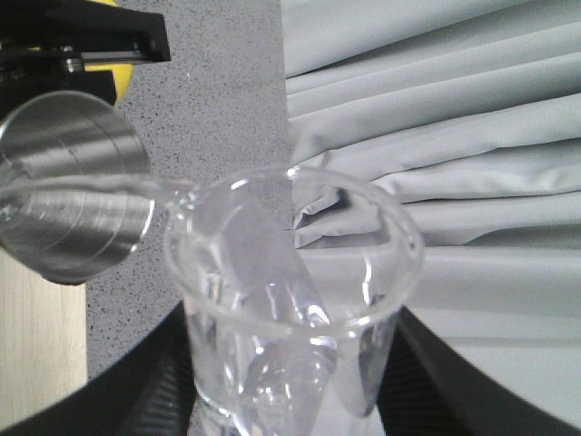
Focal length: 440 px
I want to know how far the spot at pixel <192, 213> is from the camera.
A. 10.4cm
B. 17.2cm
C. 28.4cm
B.
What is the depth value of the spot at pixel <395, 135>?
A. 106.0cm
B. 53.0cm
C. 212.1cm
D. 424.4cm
B.
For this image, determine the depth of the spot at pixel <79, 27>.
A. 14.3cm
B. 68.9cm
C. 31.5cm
A.
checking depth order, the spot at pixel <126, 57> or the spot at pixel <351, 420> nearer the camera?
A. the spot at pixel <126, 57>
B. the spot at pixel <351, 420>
B.
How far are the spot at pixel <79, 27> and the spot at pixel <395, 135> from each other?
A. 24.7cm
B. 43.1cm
B.
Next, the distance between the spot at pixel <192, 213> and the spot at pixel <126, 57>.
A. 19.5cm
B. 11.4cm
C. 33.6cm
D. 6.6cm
D.
